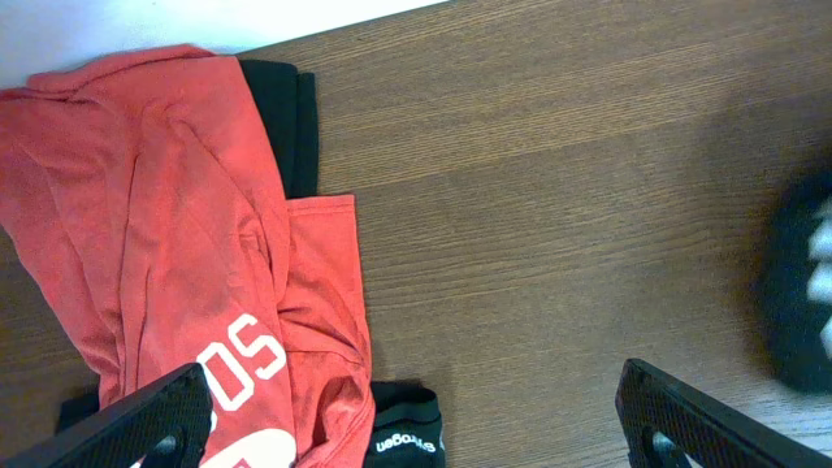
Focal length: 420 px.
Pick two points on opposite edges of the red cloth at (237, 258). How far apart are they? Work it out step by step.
Real size ≈ 28.7 cm
Endpoints: (38, 282), (356, 245)
Size in pixels = √((356 − 38)² + (282 − 245)²) = 320 px
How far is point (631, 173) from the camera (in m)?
0.337
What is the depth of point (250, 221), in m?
0.341
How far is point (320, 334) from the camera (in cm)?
33.6
